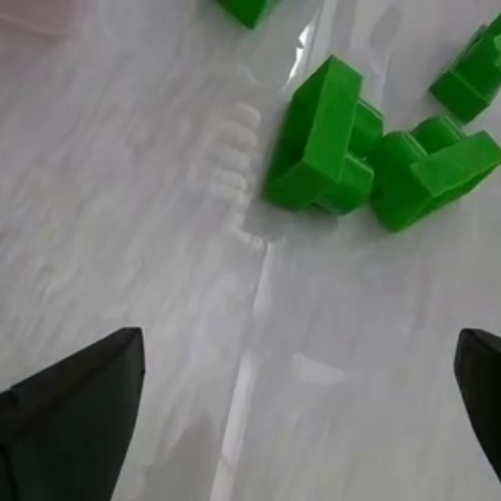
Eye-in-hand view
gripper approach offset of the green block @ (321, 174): 0.100 m
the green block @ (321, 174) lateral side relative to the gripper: right
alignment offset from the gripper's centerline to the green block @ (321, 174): right 0.017 m / up 0.025 m
